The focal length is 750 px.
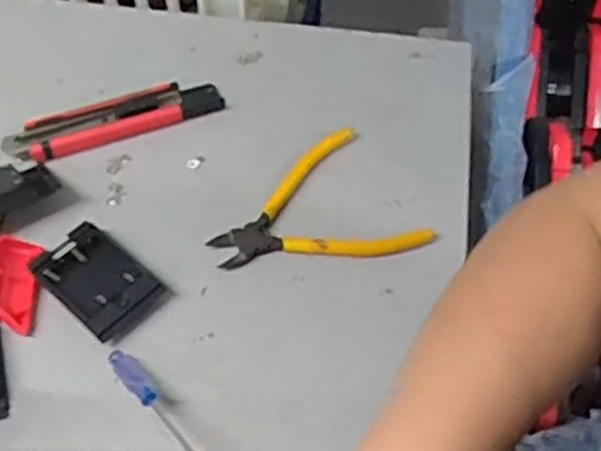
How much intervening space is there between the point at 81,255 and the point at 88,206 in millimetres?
48

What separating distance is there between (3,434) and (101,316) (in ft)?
0.294

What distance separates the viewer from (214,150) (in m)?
0.582

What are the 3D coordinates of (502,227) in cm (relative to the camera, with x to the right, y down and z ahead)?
(10.0, 0.1, 37.2)

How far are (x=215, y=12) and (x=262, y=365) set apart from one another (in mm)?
362

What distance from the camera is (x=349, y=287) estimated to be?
0.510 metres

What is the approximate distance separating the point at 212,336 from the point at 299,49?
0.280m

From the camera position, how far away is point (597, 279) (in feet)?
1.129

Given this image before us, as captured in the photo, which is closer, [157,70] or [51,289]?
[51,289]

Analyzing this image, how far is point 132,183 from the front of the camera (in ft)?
1.836

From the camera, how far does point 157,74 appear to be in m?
0.626

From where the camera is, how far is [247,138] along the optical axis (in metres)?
0.593

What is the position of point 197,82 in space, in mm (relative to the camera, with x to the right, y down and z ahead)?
(-86, -119, 623)

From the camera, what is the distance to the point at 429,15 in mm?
1127

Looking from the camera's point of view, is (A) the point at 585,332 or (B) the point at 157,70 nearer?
(A) the point at 585,332

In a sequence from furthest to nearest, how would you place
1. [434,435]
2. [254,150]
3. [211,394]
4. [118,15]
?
[118,15]
[254,150]
[211,394]
[434,435]

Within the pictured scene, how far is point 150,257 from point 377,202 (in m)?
0.168

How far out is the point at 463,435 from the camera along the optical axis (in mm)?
311

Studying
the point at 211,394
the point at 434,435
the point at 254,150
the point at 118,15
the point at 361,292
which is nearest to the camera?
the point at 434,435

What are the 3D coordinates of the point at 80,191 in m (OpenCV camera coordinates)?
(-0.167, -0.026, 0.568)

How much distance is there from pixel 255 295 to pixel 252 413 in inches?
3.35

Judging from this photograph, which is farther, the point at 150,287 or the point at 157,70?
the point at 157,70

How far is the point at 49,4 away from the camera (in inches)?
27.55
